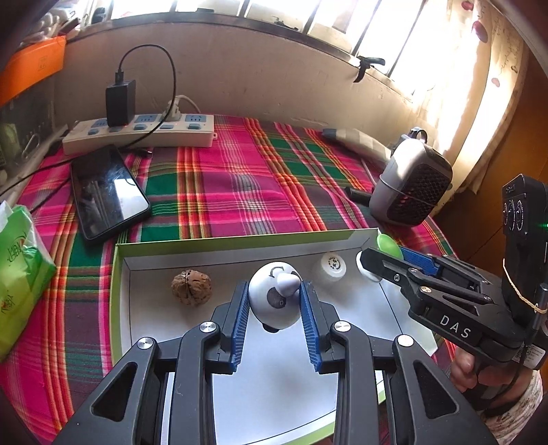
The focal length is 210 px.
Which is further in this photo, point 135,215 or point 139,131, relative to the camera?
point 139,131

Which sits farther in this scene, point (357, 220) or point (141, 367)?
point (357, 220)

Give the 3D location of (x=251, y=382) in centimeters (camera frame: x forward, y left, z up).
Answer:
(11.5, 1.5, -10.1)

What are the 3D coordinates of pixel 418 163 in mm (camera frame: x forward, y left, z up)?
(203, -175, 84)

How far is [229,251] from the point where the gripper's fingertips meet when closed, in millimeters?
47

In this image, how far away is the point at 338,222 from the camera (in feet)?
0.825

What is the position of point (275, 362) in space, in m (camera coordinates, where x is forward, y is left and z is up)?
(0.129, -0.001, -0.092)

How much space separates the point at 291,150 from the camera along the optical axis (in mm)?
345

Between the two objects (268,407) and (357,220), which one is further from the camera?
(357,220)

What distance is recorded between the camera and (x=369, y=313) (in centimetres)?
17.8

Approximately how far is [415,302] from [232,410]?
0.429 ft

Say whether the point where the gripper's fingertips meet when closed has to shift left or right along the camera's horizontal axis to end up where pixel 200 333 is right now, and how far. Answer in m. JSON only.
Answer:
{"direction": "left", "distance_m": 0.028}

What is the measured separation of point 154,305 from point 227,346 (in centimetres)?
9.0

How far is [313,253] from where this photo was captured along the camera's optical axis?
0.661 feet

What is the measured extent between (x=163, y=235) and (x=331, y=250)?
0.160 m

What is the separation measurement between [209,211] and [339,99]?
449 mm

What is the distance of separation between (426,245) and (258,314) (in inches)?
13.02

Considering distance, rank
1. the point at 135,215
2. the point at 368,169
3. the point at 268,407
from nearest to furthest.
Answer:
the point at 268,407 < the point at 135,215 < the point at 368,169

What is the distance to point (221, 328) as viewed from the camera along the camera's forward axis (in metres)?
0.078

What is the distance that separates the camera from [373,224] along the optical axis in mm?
273

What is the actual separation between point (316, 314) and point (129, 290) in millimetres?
133

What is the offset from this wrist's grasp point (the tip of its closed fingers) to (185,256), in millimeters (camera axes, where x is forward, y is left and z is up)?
(14, 64, 18)

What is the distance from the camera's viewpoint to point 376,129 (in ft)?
1.733

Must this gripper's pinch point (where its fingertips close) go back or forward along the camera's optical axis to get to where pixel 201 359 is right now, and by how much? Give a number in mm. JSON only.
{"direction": "back", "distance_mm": 72}

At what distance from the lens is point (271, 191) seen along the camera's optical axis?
0.801ft

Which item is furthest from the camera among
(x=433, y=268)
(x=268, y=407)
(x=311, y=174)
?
(x=311, y=174)

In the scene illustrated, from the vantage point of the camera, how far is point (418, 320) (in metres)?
0.090
